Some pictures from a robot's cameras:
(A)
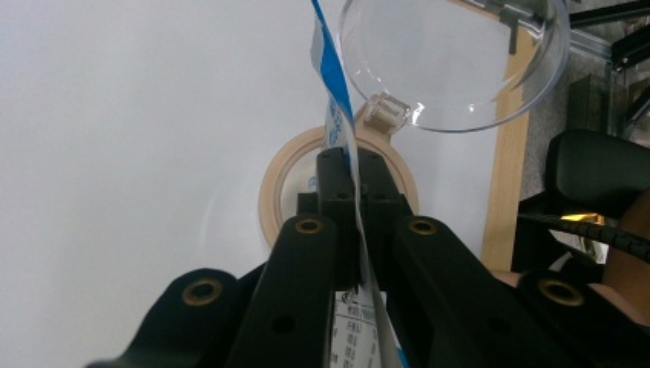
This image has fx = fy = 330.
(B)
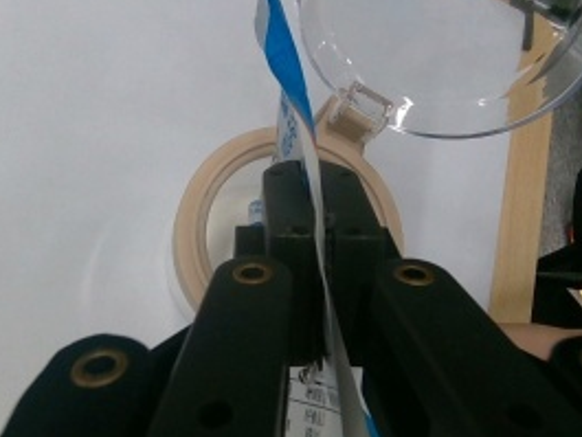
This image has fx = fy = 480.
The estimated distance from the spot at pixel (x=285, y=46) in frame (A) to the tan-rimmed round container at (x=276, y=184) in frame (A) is 16.0 centimetres.
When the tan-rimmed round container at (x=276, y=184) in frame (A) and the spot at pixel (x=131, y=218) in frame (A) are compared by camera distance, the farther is the spot at pixel (x=131, y=218) in frame (A).
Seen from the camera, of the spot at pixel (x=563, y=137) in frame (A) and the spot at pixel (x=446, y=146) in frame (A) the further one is the spot at pixel (x=563, y=137) in frame (A).
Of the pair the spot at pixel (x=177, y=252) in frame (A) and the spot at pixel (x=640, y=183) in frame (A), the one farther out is the spot at pixel (x=640, y=183) in frame (A).
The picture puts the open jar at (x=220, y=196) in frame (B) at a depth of 16.0 centimetres.
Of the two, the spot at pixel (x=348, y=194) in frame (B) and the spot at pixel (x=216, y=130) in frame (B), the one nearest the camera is the spot at pixel (x=348, y=194) in frame (B).
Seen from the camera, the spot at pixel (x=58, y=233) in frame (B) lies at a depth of 22.7 centimetres.
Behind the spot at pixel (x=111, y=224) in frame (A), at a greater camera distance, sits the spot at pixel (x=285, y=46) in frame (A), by 4.8 centimetres.
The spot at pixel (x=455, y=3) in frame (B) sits 32.8 centimetres from the camera.
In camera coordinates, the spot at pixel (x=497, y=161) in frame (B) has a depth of 31.4 centimetres.
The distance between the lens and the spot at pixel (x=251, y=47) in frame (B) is 27.8 centimetres.
